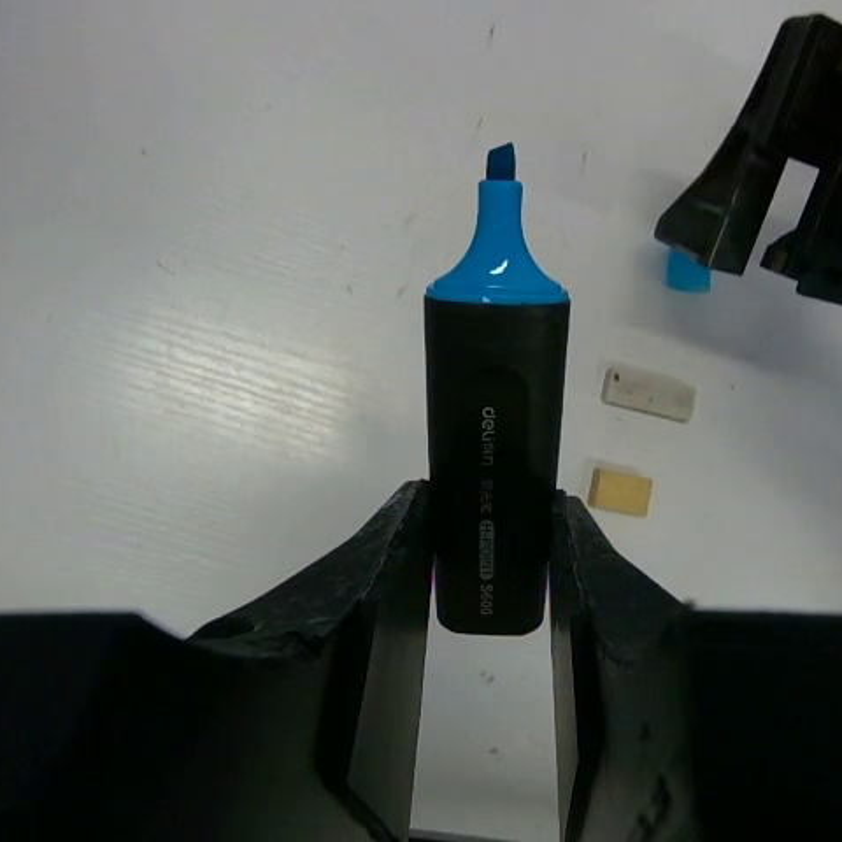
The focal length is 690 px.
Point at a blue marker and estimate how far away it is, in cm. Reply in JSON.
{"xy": [495, 314], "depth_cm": 12.6}
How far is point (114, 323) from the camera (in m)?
0.33
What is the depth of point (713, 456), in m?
0.41
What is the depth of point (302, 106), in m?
0.36
